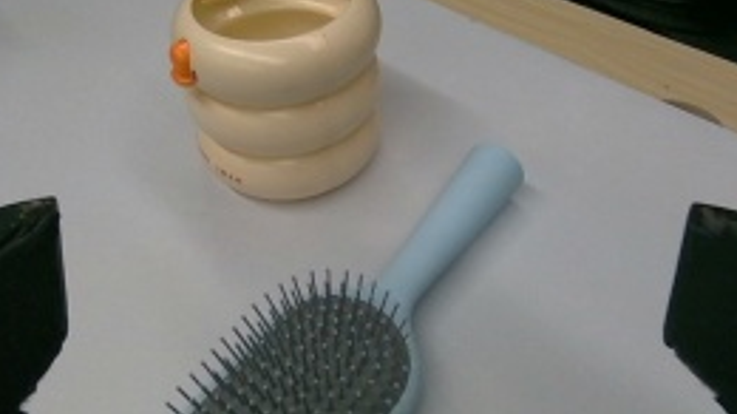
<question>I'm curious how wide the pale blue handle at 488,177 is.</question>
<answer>The pale blue handle at 488,177: about 24 mm.</answer>
